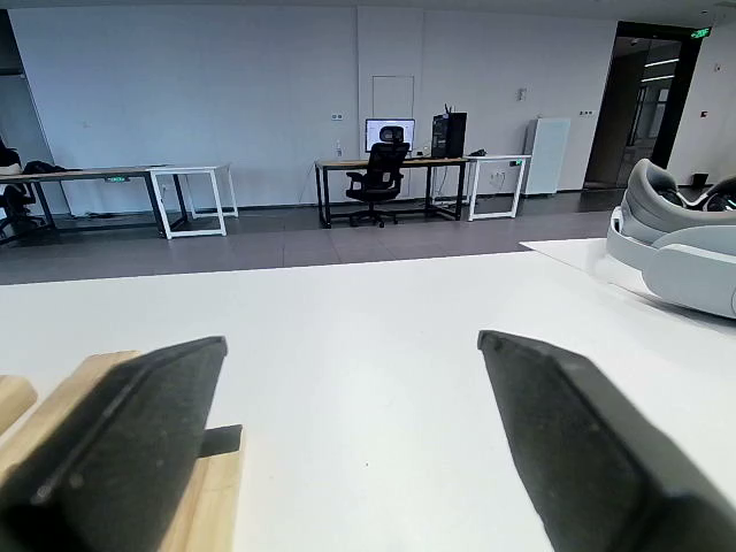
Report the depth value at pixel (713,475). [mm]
The depth is 154 millimeters.
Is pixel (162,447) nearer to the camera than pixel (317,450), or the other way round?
Pretty sure it's pixel (162,447).
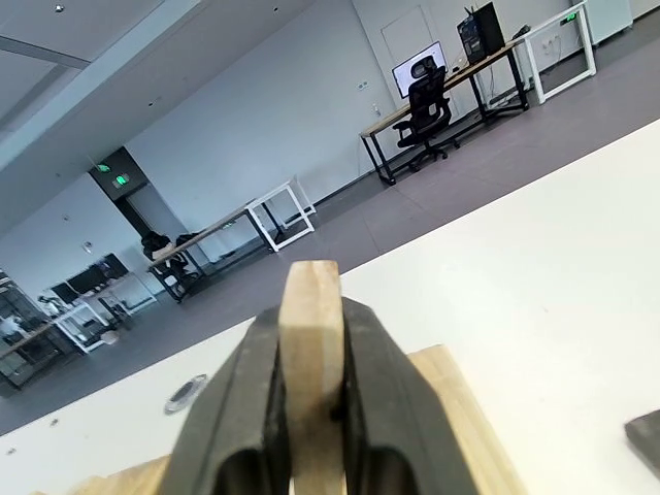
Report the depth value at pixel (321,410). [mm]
The depth is 67 millimeters.
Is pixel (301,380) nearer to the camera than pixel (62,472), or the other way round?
Pretty sure it's pixel (301,380).
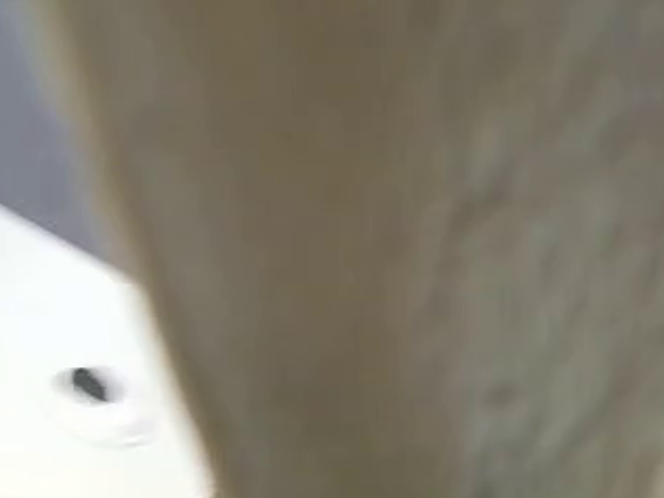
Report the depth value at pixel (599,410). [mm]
The depth is 45 millimeters.
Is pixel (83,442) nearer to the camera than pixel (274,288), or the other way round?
Pretty sure it's pixel (274,288).
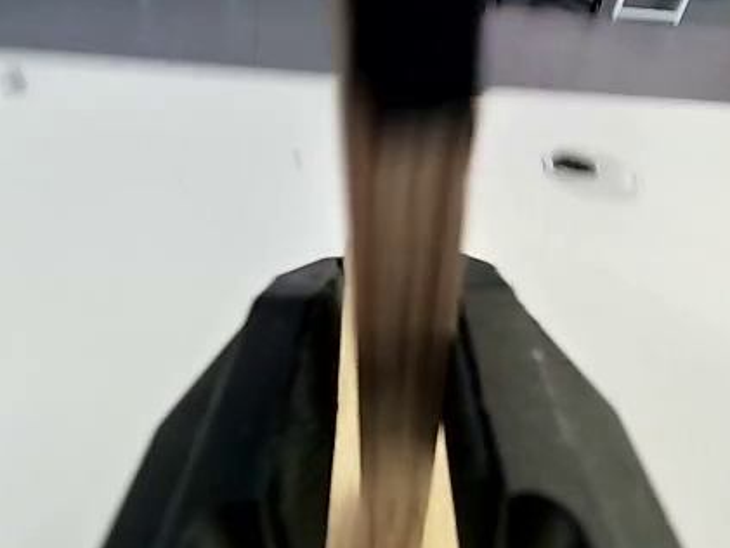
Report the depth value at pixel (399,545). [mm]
The depth is 102 millimeters.
